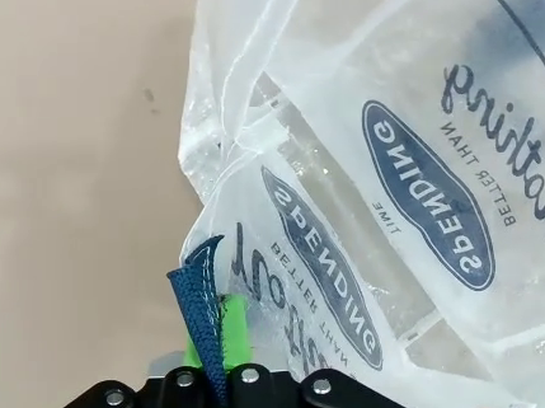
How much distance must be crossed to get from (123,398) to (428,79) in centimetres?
23.9

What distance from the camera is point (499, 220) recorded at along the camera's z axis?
0.907 feet

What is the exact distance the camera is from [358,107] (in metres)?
0.274

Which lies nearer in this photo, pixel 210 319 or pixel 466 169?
pixel 210 319

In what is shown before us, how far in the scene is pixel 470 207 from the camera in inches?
10.94

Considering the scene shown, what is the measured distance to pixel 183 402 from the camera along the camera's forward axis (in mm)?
97

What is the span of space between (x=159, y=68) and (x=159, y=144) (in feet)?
0.195

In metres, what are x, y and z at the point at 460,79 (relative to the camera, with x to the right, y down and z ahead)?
(0.112, -0.073, 0.250)

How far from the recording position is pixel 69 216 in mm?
325

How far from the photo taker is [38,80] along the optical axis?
0.314 metres

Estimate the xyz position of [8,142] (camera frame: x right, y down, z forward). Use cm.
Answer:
(-20.2, -4.7, 31.1)

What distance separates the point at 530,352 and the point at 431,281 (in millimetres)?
91

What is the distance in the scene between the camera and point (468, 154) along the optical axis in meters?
0.269

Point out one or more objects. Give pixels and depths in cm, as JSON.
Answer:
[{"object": "navy handle", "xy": [202, 312], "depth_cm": 12.5}]

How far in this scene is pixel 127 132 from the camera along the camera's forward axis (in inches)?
13.11

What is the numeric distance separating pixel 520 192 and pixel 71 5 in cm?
35.2

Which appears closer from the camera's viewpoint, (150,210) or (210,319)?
(210,319)

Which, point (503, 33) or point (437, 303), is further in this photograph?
point (437, 303)
